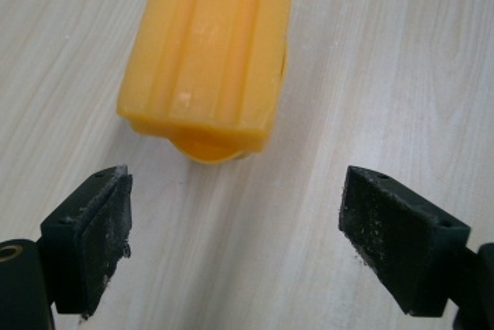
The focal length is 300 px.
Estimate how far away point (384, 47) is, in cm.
22.6
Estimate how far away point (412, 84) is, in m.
0.215
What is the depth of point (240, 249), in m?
0.193
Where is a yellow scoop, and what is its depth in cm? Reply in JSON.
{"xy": [202, 81], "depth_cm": 13.0}
